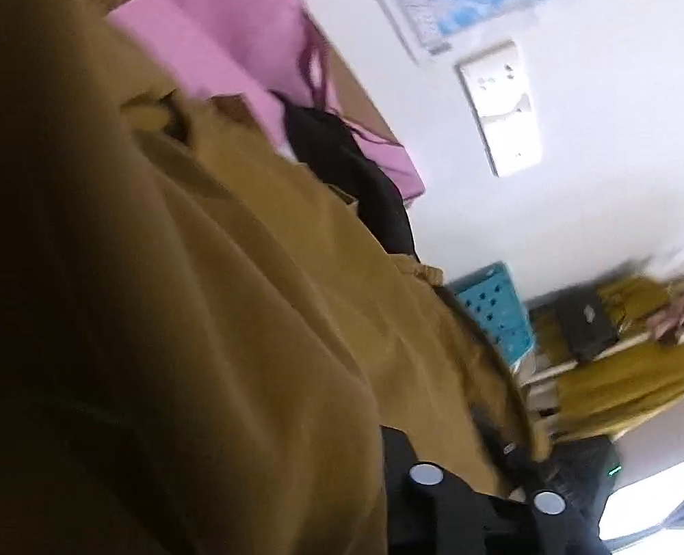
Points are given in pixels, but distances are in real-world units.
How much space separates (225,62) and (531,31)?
14.79 inches

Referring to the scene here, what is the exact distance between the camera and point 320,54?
0.399 m

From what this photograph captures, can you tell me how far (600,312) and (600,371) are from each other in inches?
6.31

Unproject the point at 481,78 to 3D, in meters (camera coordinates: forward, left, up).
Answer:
(0.466, -0.182, 0.245)

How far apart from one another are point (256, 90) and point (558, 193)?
599 millimetres

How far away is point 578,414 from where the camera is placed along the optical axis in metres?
0.969

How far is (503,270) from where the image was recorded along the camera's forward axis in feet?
2.875

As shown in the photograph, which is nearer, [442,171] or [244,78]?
[244,78]

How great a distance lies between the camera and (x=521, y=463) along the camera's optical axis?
0.277 metres

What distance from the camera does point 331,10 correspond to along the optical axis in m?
0.370

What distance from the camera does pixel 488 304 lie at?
90.0 centimetres

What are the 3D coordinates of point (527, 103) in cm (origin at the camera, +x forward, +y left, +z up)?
(50.5, -26.0, 23.4)

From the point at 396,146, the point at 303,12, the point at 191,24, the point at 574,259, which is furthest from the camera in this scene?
the point at 574,259

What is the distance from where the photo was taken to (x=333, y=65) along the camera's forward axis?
418mm

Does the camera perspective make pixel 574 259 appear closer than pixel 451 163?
No

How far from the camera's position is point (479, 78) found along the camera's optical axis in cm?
46.5

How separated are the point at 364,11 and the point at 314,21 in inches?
2.12

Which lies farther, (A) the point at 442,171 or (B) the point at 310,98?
(A) the point at 442,171

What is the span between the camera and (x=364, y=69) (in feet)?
1.440

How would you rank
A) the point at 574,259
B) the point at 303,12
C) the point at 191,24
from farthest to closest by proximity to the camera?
the point at 574,259 > the point at 303,12 > the point at 191,24

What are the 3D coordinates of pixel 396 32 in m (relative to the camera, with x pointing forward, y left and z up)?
(0.404, -0.068, 0.265)

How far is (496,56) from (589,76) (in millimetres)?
170

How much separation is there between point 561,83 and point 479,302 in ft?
1.749
